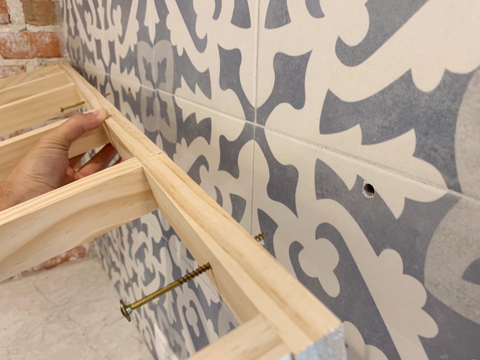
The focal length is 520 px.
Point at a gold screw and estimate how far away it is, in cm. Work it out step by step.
Location: (161, 291)
Edges: (122, 312), (209, 265)
Span in pixels = √((209 − 122)² + (312 − 265)²) = 99 px
Physical span ≈ 6.5 cm
Depth = focal length × physical span / span in pixels = 520 × 6.5 / 99 = 34.1 cm
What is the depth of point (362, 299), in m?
0.376
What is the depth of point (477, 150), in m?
0.298
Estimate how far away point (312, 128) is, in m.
0.378
